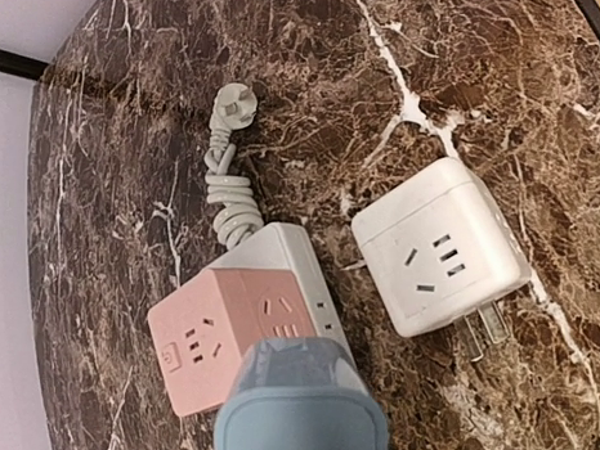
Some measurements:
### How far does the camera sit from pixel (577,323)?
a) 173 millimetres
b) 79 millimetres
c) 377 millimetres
a) 173 millimetres

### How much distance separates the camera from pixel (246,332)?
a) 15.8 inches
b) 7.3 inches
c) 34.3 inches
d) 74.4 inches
b) 7.3 inches

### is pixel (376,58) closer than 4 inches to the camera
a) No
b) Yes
a) No

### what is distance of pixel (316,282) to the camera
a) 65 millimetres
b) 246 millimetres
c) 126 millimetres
b) 246 millimetres

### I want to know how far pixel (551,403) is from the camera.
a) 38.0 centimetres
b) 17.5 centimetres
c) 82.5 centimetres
b) 17.5 centimetres

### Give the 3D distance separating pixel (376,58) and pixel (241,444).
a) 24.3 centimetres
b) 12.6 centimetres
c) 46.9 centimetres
a) 24.3 centimetres

